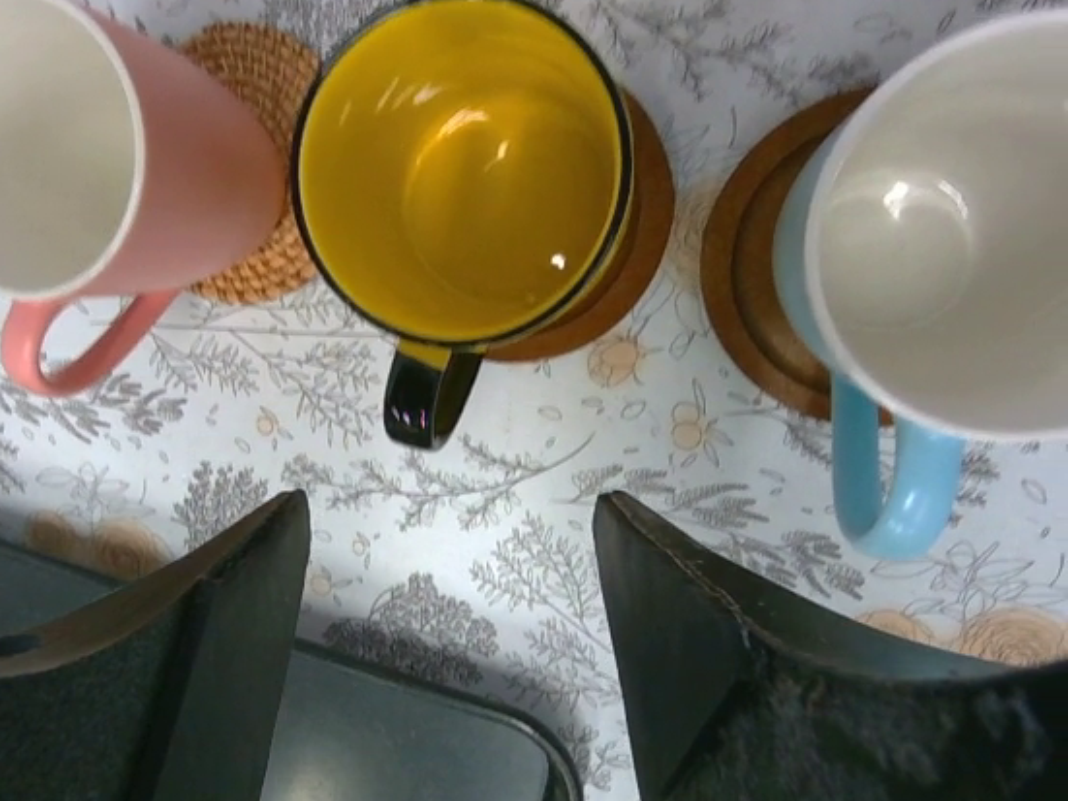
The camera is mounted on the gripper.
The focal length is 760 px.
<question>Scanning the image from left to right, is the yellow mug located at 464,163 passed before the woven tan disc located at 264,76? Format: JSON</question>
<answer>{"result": "no"}</answer>
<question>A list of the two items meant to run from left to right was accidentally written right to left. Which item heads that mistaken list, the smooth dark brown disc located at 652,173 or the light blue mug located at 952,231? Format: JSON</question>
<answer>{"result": "the light blue mug"}</answer>
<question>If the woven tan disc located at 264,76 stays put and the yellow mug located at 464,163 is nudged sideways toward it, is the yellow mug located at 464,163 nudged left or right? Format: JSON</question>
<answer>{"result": "left"}</answer>
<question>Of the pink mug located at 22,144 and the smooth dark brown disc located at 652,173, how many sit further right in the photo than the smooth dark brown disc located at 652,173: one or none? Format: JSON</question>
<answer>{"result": "none"}</answer>
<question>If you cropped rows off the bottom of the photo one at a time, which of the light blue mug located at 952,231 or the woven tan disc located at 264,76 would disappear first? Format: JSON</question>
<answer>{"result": "the light blue mug"}</answer>
